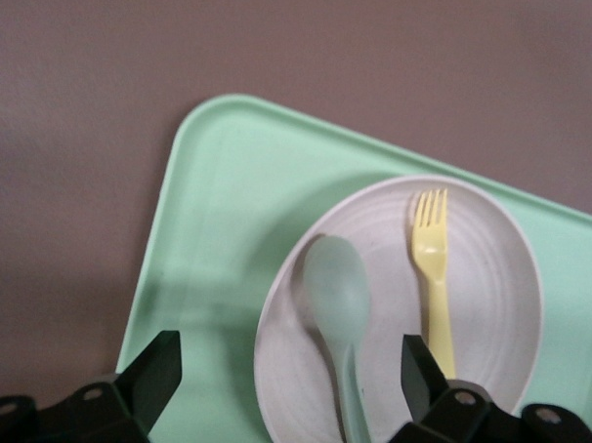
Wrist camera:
Q: Where is the spoon relative to my fingertips, in my own frame? In inches, please. Digits only. Count right and down and forward as positive.
A: (0.8, -1.1, 1.1)
Q: Does the fork appear on the left or right relative to the tool tip?
A: right
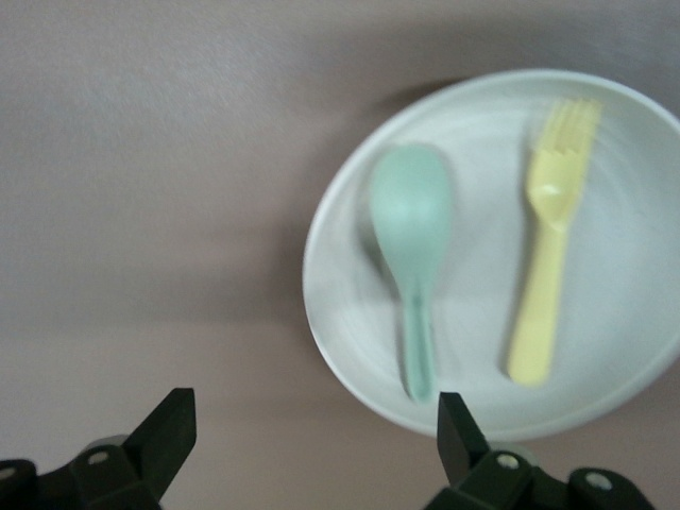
Q: Where is the plate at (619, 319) relative to my fingertips, in my own frame? In inches, please. Digits only. Positive means right and down and forward.
A: (6.5, -0.9, 2.6)
Q: Does the spoon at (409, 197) appear on the left or right relative to the tool tip?
A: right
